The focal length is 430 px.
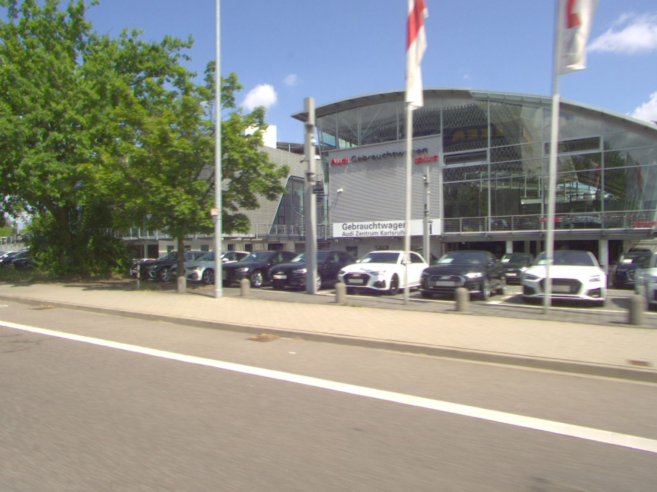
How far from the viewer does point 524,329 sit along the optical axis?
23.5ft

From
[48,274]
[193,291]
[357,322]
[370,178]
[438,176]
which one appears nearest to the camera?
[357,322]

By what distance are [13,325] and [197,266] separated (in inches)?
338

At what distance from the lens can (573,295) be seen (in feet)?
33.0

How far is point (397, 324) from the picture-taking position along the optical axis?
25.9 feet

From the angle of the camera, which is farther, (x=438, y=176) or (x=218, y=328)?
(x=438, y=176)

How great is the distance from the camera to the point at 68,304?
1165cm

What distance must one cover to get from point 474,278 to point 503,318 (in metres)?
3.34

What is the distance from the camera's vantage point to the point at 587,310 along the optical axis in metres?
9.76

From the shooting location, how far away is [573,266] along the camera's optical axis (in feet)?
36.5

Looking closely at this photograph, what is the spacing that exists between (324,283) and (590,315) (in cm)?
875

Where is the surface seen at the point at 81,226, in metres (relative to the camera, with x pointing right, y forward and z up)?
(-11.94, 20.66, 0.93)

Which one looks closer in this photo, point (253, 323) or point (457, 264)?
point (253, 323)

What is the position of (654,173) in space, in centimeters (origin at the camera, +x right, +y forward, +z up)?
(2019, 2656, 435)

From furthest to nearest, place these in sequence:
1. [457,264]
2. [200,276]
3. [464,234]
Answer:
[464,234] > [200,276] > [457,264]

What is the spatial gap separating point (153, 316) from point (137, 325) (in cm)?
79

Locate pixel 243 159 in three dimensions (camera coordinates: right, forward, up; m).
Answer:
(-2.70, 13.69, 2.66)

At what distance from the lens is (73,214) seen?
2058 cm

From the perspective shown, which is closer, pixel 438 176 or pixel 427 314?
pixel 427 314

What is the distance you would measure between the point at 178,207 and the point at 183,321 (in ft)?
15.7

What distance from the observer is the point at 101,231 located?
21.7 m

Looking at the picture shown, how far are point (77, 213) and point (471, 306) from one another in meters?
19.8

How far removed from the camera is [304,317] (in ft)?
28.8
